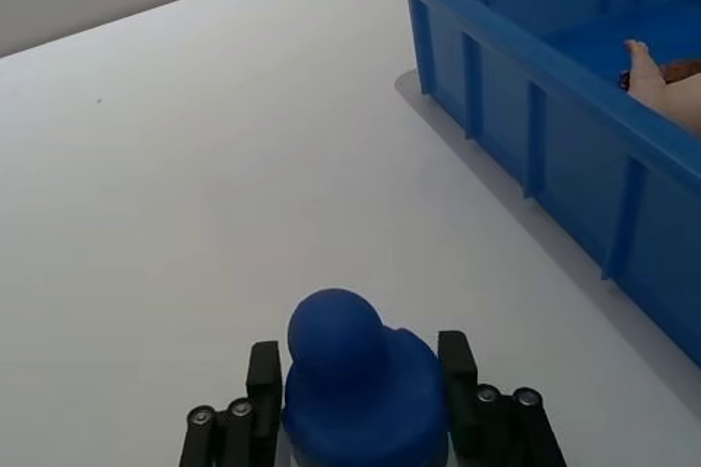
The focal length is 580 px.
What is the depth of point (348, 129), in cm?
27.8
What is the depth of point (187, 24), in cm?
42.2
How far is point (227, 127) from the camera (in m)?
0.30
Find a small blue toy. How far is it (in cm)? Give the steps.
Position in the image: (355, 374)
Edge pixels: (287, 386), (442, 382)
Span in the image = √((442 - 287)² + (386 - 382)²) = 155 px
Physical span ≈ 4.2 cm
Distance from the camera = focal length × physical span / span in the image = 580 × 4.2 / 155 = 15.7 cm
